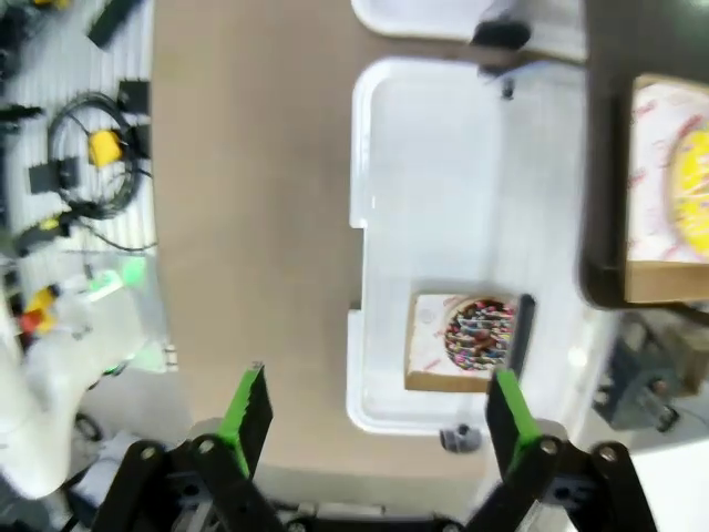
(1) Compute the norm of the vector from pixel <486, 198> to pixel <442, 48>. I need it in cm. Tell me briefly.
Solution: Roughly 17.4 centimetres.
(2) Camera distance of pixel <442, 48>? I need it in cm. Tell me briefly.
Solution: 37.8 centimetres from the camera.
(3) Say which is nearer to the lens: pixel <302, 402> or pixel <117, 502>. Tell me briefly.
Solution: Pixel <117, 502> sits closer.
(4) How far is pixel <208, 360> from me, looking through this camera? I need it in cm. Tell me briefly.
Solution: About 53.3 centimetres.
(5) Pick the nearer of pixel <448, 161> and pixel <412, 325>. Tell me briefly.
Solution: Pixel <448, 161>, it seems.
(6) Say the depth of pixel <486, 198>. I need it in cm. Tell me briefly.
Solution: About 42.5 centimetres.
